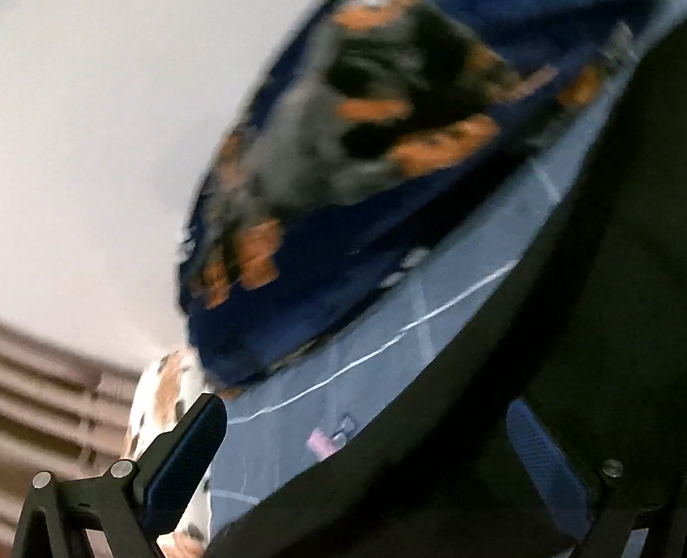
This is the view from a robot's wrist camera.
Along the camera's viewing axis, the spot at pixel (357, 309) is 297 millimeters out.
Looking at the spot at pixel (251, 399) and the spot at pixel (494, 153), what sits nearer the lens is the spot at pixel (494, 153).
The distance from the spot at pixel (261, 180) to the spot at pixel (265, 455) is 335 millimeters.
